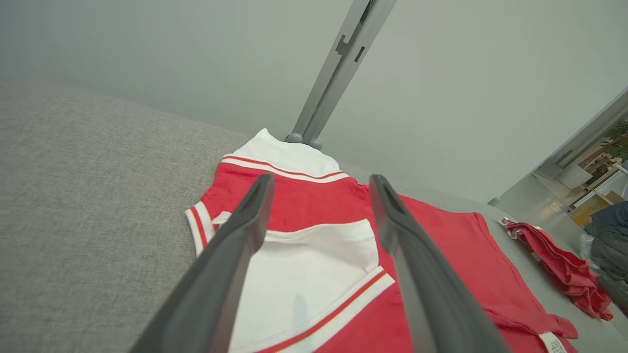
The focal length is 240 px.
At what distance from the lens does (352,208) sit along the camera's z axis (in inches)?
10.93

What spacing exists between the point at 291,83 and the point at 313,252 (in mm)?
451

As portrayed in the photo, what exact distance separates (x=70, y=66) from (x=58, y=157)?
43.6 centimetres

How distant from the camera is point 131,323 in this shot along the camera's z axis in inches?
4.80

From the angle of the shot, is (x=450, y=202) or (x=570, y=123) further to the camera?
(x=570, y=123)

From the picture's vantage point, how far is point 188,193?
19.9cm

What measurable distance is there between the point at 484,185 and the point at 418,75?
0.654m

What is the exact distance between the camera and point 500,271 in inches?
12.43

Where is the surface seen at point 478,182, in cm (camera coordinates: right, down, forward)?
(66.0, 6.2, 95.6)

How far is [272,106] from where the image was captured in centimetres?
58.3

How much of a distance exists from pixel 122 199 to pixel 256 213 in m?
0.150

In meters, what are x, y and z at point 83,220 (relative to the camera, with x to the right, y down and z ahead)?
(-0.152, 0.035, 0.148)

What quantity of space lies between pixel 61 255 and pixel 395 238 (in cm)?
18.4

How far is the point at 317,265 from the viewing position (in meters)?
0.190

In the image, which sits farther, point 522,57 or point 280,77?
point 522,57

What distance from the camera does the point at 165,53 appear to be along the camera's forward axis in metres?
0.465

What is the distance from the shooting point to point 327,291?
0.176 m

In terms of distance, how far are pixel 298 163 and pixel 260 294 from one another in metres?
0.176

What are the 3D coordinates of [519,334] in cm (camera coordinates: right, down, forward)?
(20.4, 16.9, 22.6)

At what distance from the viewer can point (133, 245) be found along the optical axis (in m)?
0.151

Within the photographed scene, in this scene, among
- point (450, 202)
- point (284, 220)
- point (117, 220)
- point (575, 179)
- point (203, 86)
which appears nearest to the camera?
point (117, 220)

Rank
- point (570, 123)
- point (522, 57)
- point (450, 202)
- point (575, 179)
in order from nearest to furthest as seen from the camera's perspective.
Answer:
point (450, 202) < point (522, 57) < point (570, 123) < point (575, 179)
